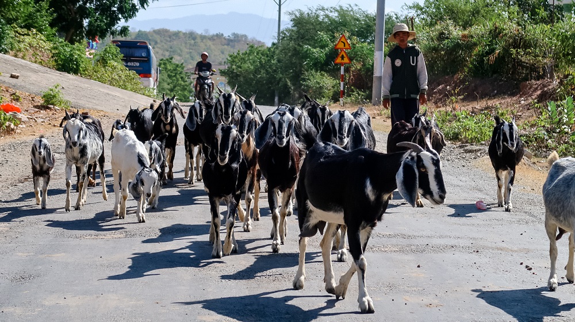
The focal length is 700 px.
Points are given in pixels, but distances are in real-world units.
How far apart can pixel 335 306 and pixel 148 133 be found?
7.64m

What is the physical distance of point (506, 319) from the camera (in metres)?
5.52

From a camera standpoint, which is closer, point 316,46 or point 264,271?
point 264,271

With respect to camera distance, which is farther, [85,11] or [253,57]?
[253,57]

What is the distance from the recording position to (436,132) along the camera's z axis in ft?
33.7

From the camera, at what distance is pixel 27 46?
27.7 metres

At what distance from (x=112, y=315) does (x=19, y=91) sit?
18.0 m

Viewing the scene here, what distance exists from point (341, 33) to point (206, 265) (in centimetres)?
3185

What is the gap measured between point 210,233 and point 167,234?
76 cm

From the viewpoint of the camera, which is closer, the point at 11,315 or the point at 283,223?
the point at 11,315

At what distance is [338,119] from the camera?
27.7 feet

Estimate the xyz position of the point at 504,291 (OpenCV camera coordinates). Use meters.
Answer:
(1.93, 1.16, 6.25)

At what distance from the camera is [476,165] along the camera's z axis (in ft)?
47.2

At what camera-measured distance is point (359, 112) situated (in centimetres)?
1047

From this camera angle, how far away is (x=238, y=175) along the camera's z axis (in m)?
7.94

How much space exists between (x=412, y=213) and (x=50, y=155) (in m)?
5.36

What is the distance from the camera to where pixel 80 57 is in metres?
28.6

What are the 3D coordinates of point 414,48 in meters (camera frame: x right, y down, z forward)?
(2.06, -1.82, 11.35)

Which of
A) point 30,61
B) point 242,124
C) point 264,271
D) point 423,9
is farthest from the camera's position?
point 423,9

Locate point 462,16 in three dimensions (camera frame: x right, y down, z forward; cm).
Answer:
(768, -634, 3091)

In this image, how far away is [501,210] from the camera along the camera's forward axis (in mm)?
10117

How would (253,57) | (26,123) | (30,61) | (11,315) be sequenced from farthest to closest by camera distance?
(253,57) > (30,61) > (26,123) > (11,315)

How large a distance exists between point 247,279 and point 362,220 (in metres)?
1.48
